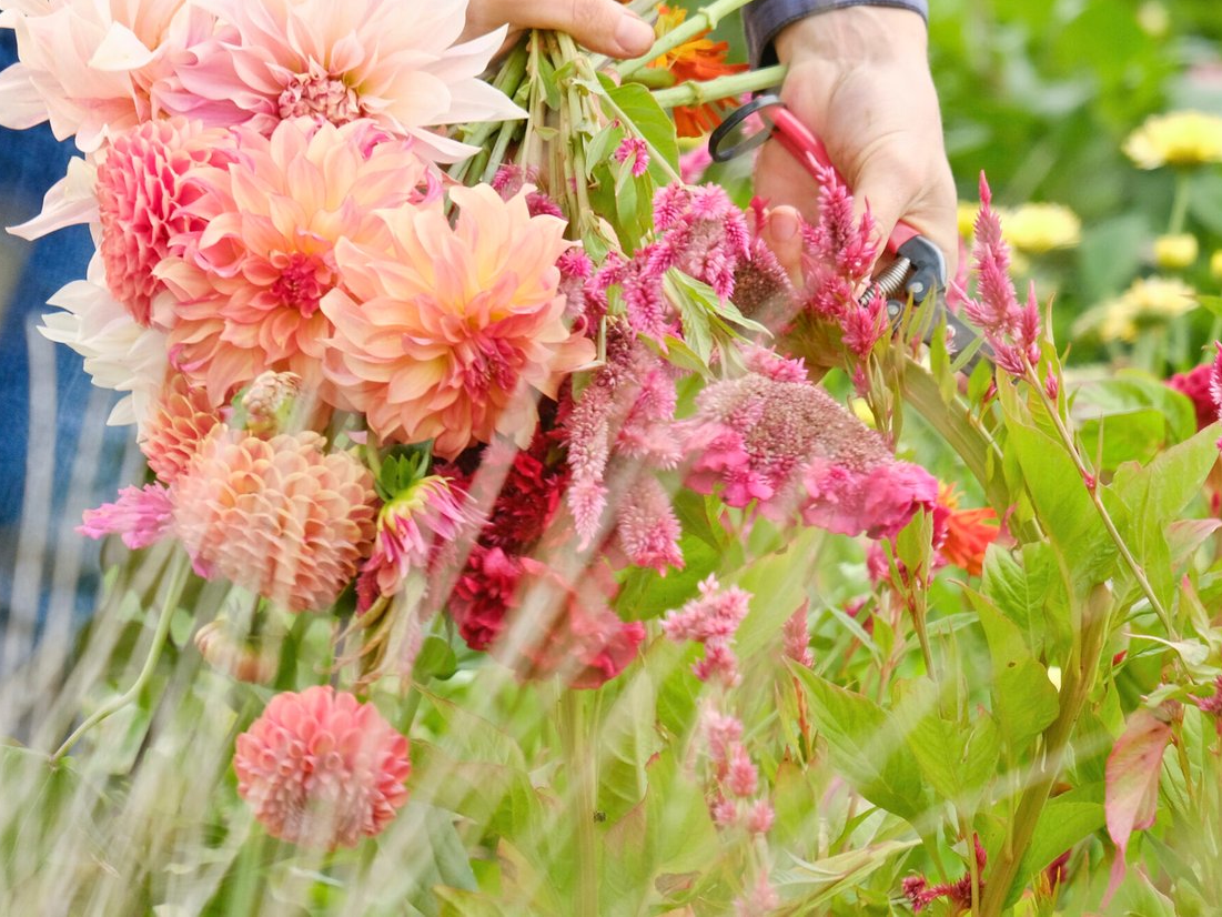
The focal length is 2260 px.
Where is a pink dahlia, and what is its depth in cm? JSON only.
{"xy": [344, 49], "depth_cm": 93.8}
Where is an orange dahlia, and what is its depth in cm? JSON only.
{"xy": [276, 251], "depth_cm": 89.2}
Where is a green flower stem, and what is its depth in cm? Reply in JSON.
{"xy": [1052, 752], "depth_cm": 92.7}
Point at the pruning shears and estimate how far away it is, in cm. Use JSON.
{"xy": [807, 148], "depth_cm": 117.1}
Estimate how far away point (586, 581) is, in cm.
91.2
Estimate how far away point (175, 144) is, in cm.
91.1
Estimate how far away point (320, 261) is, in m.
0.896
